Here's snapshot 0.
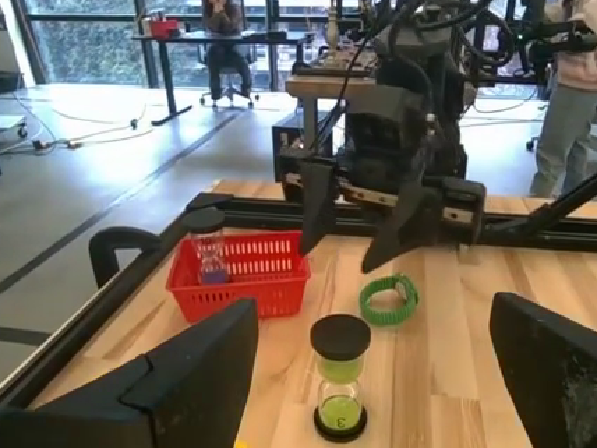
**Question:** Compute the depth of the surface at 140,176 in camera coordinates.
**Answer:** 3.37 m

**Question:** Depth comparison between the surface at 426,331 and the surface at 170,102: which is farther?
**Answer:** The surface at 170,102

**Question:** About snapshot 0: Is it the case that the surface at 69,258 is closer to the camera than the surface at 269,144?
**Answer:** Yes

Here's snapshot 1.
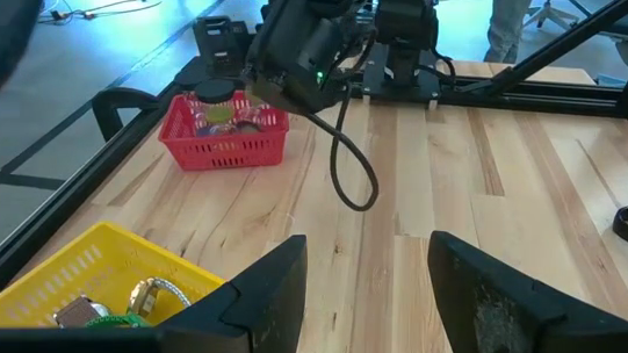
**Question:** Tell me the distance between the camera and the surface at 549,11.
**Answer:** 3.16 m

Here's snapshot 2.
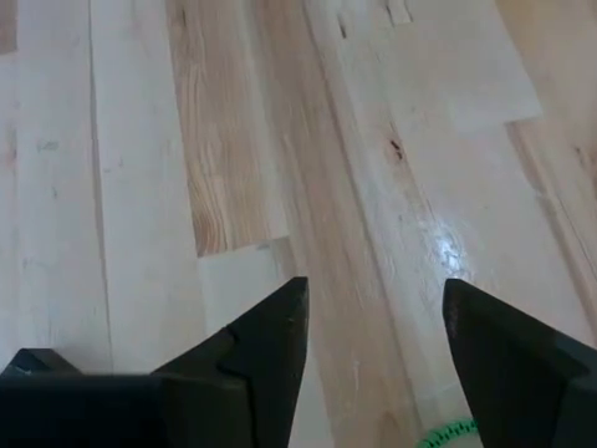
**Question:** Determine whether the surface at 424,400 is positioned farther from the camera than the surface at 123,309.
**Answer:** No

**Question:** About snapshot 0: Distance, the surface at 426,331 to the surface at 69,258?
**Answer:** 2.31 m

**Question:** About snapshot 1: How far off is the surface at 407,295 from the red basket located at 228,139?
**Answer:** 0.27 m

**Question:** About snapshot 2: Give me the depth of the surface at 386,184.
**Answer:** 0.19 m

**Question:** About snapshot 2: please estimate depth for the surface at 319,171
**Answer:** 0.19 m

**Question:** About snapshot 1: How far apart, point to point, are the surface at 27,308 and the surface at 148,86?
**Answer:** 2.56 m

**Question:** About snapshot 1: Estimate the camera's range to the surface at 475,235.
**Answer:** 0.39 m

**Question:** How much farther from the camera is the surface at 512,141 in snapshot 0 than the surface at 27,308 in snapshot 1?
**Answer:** 3.30 m

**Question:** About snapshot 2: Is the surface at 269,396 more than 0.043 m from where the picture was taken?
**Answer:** Yes

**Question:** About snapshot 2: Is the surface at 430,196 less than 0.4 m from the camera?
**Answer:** Yes

